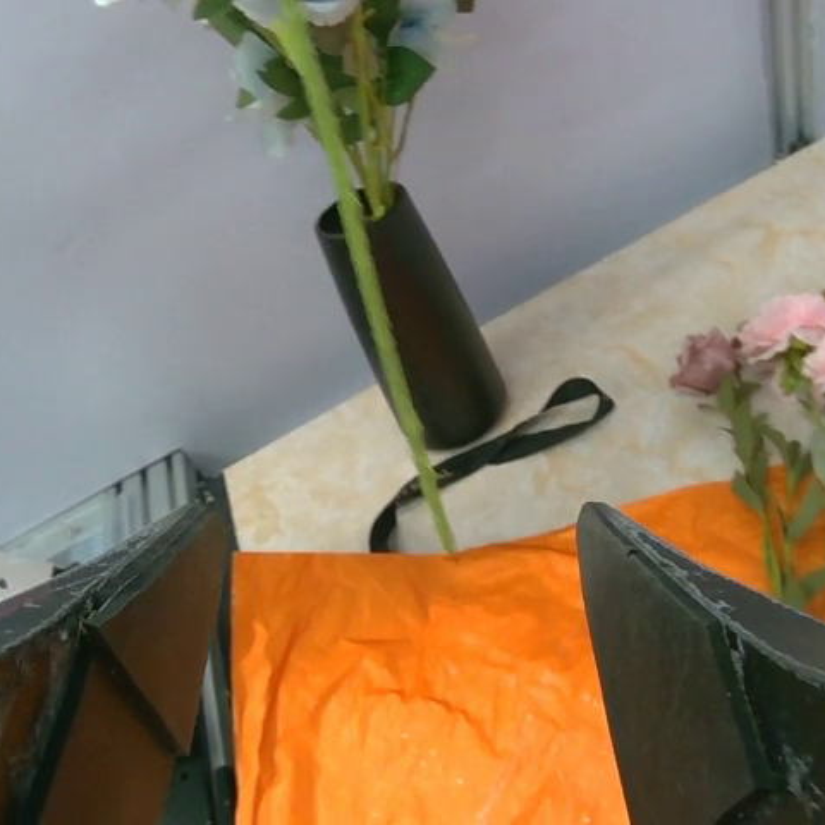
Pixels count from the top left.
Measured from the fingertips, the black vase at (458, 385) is 18 in away.
